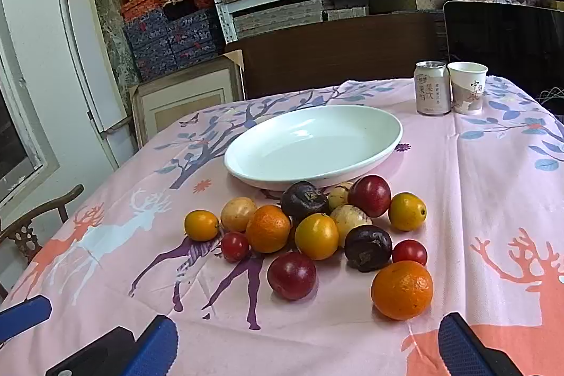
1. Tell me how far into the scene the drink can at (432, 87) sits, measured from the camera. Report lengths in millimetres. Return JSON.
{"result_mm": 493}
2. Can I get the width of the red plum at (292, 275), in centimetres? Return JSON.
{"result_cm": 4.0}
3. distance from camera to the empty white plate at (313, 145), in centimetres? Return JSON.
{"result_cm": 49.1}
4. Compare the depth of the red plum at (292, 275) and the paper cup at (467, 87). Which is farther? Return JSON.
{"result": "paper cup"}
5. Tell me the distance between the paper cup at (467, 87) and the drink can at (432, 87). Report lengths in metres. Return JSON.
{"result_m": 0.062}
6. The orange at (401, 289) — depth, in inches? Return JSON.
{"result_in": 8.6}
